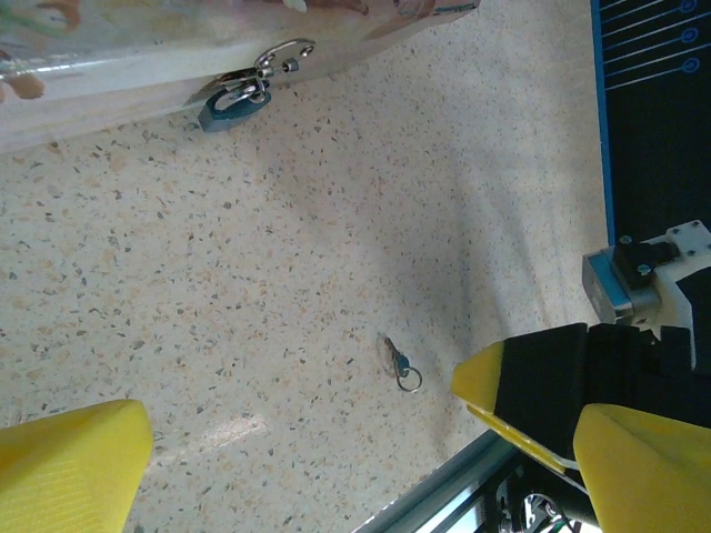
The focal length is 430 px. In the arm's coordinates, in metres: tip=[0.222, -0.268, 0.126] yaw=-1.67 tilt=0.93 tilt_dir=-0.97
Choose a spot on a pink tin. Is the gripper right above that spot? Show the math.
Pink tin: pixel (111, 56)
Going straight down, the gripper lands at: (157, 363)
Error right in the picture ≈ -0.045 m
Error up in the picture ≈ 0.077 m
Picture right, in the arm's axes = (cos(yaw), sin(yaw)) = (cos(-1.67), sin(-1.67)) = (-0.099, -0.995)
Picture up, in the arm's axes = (-sin(yaw), cos(yaw)) = (0.995, -0.099)
Move = error right × picture right + error up × picture up = -0.045 × (-0.099, -0.995) + 0.077 × (0.995, -0.099) = (0.081, 0.037) m
New position = tip + move = (0.222, -0.268) + (0.081, 0.037) = (0.303, -0.231) m
Distance to move = √(0.081² + 0.037²) = 0.089 m
Lined up (within 0.02 m)? 0.089 ≥ 0.02, so no
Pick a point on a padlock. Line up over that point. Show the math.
Padlock: pixel (233, 106)
Going straight down, the gripper lands at: (157, 363)
Error right in the picture ≈ 0.007 m
Error up in the picture ≈ 0.096 m
Picture right, in the arm's axes = (cos(yaw), sin(yaw)) = (cos(-1.67), sin(-1.67)) = (-0.099, -0.995)
Picture up, in the arm's axes = (-sin(yaw), cos(yaw)) = (0.995, -0.099)
Move = error right × picture right + error up × picture up = 0.007 × (-0.099, -0.995) + 0.096 × (0.995, -0.099) = (0.095, -0.016) m
New position = tip + move = (0.222, -0.268) + (0.095, -0.016) = (0.317, -0.284) m
Distance to move = √(0.095² + (-0.016)²) = 0.096 m
Lined up before moving (within 0.02 m)? 0.096 ≥ 0.02, so no
